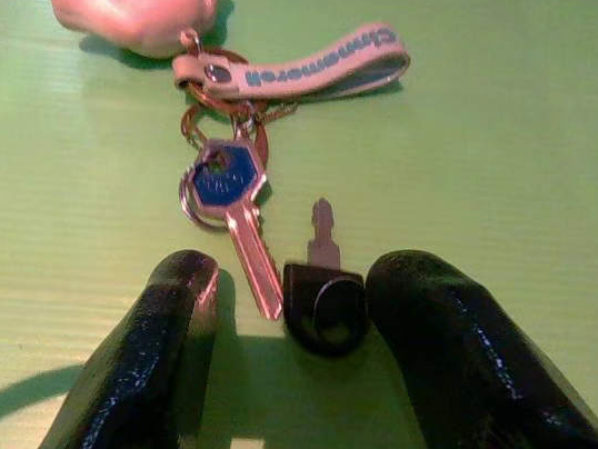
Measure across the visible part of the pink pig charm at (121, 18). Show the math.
Physical size ≈ 4.8 cm
Endpoints: (57, 18), (215, 18)
Apparent size = 215 − 57 = 158 px
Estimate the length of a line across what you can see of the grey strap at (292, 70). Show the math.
Physical size ≈ 6.2 cm
Endpoints: (202, 86), (407, 51)
Apparent size = √((407 − 202)² + (86 − 51)²) = 208 px
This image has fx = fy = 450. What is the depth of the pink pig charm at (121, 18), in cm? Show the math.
Distance = focal length × physical size / apparent size = 450 × 4.8 / 158 = 13.7 cm
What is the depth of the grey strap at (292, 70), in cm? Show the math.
Distance = focal length × physical size / apparent size = 450 × 6.2 / 208 = 13.4 cm
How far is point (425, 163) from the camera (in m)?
0.136
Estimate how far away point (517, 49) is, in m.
0.166
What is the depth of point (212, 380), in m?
0.102
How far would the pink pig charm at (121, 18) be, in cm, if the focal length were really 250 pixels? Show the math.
Distance = focal length × physical size / apparent size = 250 × 4.8 / 158 = 7.6 cm
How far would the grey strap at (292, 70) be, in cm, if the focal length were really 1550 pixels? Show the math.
Distance = focal length × physical size / apparent size = 1550 × 6.2 / 208 = 46.2 cm
